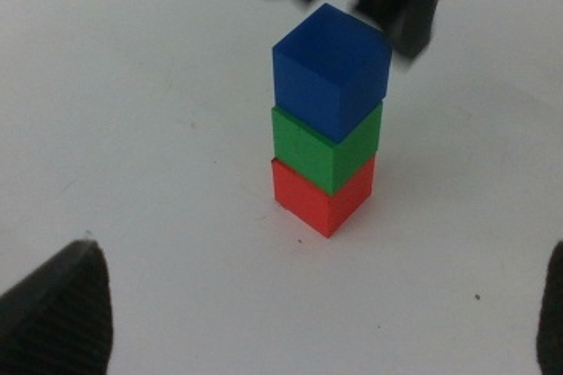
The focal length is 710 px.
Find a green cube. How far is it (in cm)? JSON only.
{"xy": [326, 160], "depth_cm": 42.6}
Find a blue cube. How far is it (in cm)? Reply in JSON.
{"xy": [334, 52], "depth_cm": 38.5}
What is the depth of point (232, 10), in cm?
63.3
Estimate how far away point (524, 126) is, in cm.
55.1
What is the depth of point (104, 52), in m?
0.602
